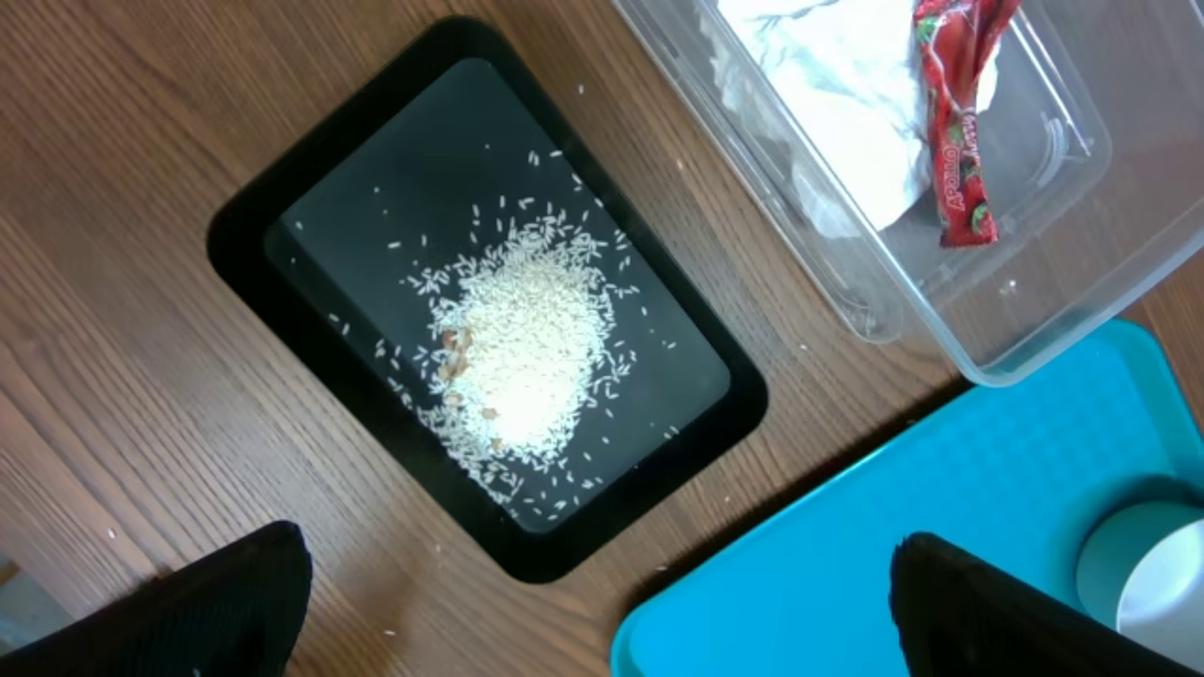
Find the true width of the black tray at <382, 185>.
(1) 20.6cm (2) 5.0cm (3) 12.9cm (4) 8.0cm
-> (1) 20.6cm
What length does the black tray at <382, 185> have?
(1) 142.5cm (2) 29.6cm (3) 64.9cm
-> (2) 29.6cm
